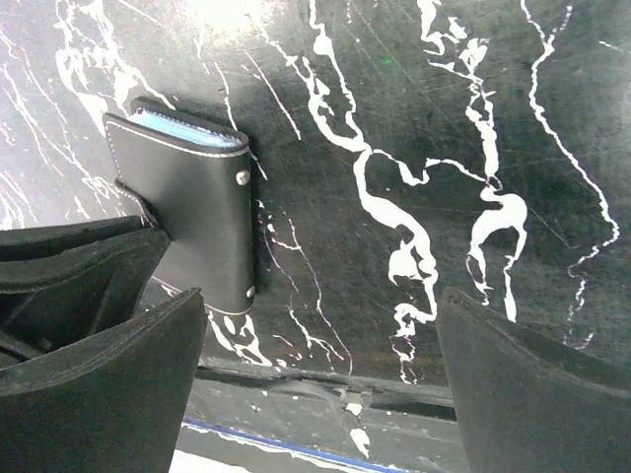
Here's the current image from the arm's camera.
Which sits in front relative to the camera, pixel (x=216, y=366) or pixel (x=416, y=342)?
pixel (x=416, y=342)
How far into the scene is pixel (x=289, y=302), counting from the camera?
0.243 m
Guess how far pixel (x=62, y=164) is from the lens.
0.272 m
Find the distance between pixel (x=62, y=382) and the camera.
0.070 m
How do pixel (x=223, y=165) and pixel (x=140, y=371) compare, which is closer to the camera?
pixel (x=140, y=371)
